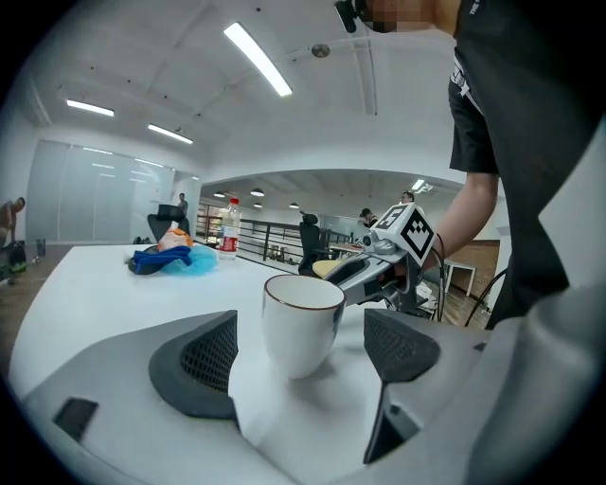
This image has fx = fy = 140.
In the real scene, the surface at (249, 198) and the surface at (310, 245) are separated by 453 cm, point to point.
The surface at (248, 345) is at a depth of 16 cm.
The camera is separated from the surface at (230, 305) by 24 cm.
Between the surface at (249, 198) and the surface at (250, 122), the one that comes first in depth is the surface at (250, 122).
